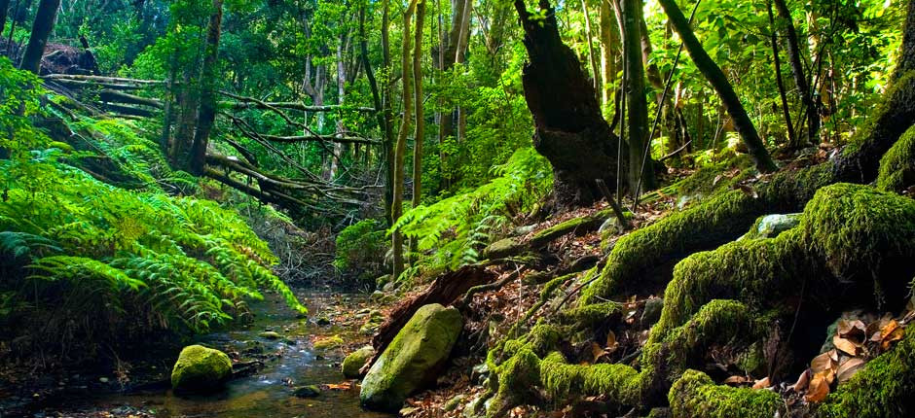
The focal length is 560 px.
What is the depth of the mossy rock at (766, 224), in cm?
306.6
